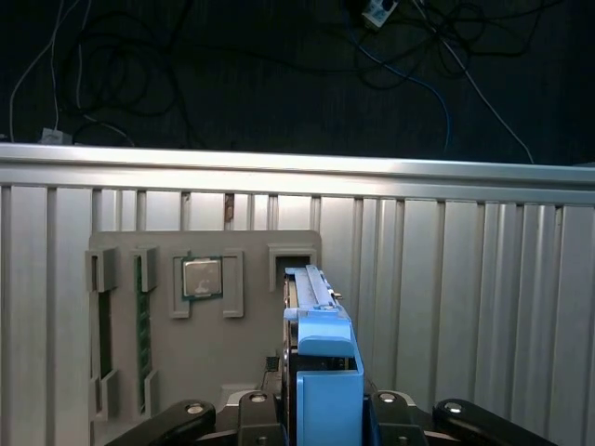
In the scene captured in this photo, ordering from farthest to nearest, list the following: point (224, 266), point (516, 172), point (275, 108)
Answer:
1. point (275, 108)
2. point (516, 172)
3. point (224, 266)

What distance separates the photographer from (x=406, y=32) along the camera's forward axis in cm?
115.0

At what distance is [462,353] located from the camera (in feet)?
1.162

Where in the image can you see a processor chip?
(202,277)

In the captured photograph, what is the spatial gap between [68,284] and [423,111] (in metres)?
1.119

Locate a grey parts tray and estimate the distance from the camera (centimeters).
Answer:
(243, 363), 33.4 centimeters

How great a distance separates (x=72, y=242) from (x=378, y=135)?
1004 mm

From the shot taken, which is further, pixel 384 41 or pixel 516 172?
pixel 384 41

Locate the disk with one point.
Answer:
(321, 353)

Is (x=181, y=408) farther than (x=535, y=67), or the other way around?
(x=535, y=67)

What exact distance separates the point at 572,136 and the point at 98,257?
1.433 meters

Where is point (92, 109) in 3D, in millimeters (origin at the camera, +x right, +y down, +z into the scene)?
(-637, -369, 1131)

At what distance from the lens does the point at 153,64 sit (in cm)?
112.8

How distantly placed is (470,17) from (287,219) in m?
1.188

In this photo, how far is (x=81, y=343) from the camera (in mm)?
334

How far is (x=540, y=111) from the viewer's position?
118.7cm

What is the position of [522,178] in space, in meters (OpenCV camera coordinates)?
(0.215, -0.047, 0.348)

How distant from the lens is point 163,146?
1143 mm

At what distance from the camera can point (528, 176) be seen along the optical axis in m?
0.348

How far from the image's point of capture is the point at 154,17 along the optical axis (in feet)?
3.669
